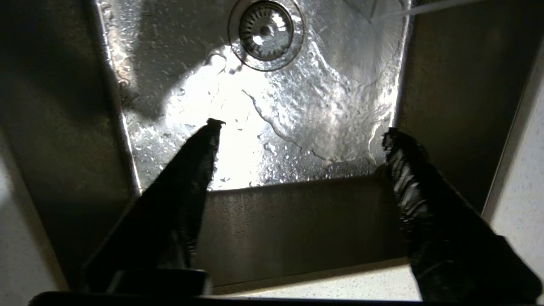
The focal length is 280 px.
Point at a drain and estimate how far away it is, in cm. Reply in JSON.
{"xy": [265, 22], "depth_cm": 40.3}
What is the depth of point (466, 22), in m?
0.326
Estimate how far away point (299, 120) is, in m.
0.487
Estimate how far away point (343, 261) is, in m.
0.369
